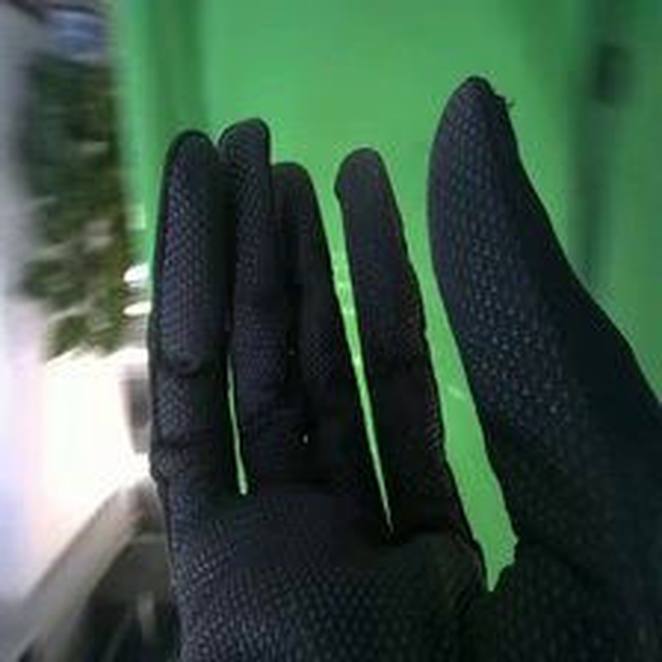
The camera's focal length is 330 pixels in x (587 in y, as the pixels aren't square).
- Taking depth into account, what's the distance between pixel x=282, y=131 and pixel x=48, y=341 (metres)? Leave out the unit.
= 2.336
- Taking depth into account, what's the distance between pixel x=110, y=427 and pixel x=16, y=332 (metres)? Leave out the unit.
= 0.923
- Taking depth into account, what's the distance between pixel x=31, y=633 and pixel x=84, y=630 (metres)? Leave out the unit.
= 0.379
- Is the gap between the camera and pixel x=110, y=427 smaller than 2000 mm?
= No.
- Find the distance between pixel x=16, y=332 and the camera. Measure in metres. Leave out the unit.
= 2.263
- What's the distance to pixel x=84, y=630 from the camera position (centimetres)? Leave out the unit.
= 262.9
